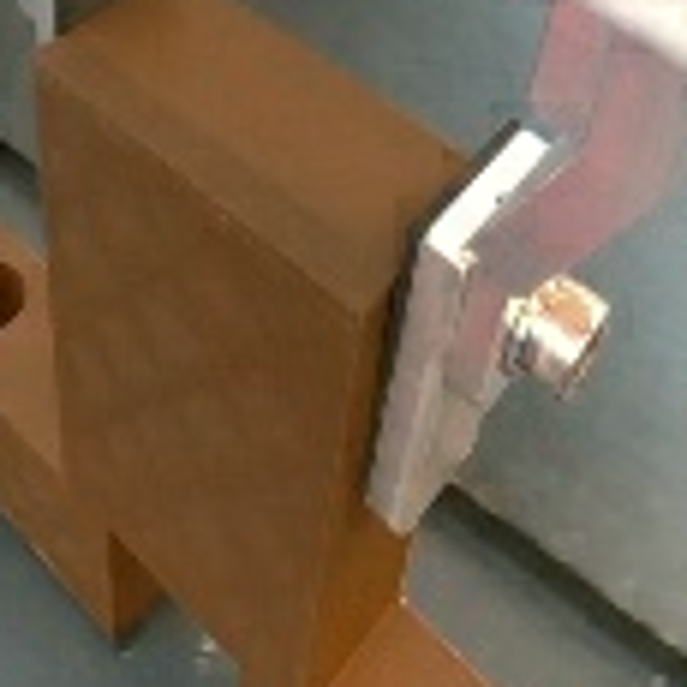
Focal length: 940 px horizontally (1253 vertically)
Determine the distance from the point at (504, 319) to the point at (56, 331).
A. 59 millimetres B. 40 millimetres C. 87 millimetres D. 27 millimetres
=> C
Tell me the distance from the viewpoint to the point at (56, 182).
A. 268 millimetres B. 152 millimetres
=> B
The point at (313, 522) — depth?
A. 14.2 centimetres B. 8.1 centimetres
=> A
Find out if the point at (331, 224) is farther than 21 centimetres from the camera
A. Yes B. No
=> B
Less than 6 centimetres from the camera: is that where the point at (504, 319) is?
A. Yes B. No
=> B
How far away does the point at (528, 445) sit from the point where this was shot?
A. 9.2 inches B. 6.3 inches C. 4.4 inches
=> A
